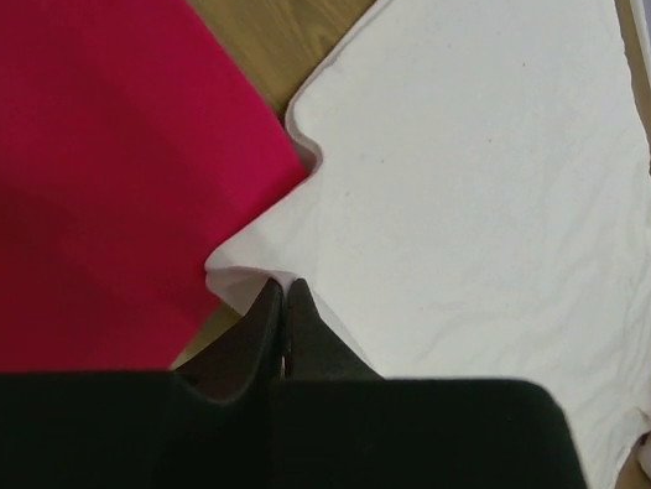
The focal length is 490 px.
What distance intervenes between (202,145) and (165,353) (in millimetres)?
77

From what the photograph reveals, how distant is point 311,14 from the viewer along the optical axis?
225 millimetres

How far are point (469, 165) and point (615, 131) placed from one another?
24.4 cm

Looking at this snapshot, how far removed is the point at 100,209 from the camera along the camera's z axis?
5.77 inches

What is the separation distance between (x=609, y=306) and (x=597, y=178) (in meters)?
0.151

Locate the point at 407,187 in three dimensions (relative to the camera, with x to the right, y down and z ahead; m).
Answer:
(0.048, -0.034, 0.287)

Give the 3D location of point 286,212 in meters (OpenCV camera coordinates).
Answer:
(-0.016, -0.013, 0.198)

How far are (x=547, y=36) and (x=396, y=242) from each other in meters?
0.217

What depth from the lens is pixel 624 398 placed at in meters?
0.600

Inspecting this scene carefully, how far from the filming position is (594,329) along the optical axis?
1.668 feet

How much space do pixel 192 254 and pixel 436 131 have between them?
7.24 inches

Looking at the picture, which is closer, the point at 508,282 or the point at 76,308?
the point at 76,308

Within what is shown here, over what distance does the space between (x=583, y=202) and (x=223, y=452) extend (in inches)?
18.42

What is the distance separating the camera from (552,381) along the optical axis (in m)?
0.458

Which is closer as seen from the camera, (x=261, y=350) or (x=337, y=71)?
(x=261, y=350)

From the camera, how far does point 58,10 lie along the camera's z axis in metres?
0.131

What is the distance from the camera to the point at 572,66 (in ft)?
1.306

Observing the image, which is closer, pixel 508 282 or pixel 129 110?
pixel 129 110

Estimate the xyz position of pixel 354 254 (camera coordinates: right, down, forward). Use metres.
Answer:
(0.016, 0.005, 0.265)

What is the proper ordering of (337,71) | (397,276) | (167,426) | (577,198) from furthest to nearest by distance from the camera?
(577,198) > (397,276) > (337,71) > (167,426)

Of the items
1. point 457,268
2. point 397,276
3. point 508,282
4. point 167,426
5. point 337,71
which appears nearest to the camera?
point 167,426

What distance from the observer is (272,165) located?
0.190 m

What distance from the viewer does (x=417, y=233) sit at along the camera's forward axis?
0.981 feet
